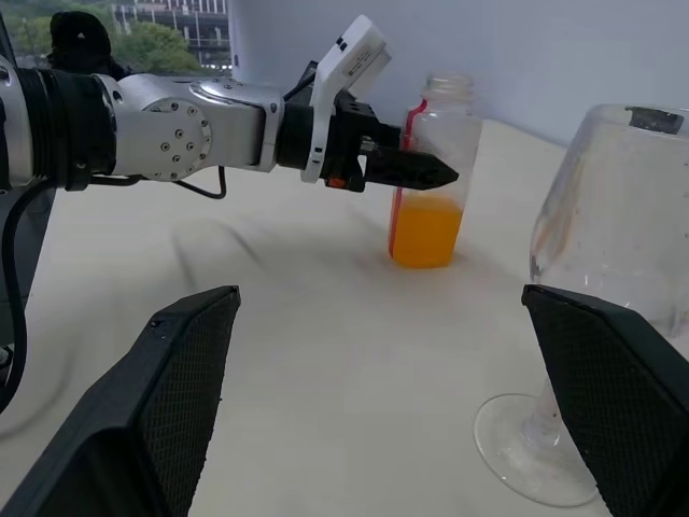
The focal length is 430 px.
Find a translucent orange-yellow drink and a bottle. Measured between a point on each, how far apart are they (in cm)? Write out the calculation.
Translucent orange-yellow drink: pixel (424, 221), depth ~ 35.1 cm
Bottle: pixel (441, 128), depth ~ 31.5 cm
Difference across the image ~ 6.6 cm
Depth difference = 35.1 - 31.5 = 3.6 cm
Straight-line distance = sqrt(difference across the image**2 + depth difference**2) = sqrt(6.6**2 + 3.6**2) = 7.5 cm
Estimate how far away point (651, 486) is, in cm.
6.2
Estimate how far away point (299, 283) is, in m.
0.352
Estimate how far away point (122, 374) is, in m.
0.063
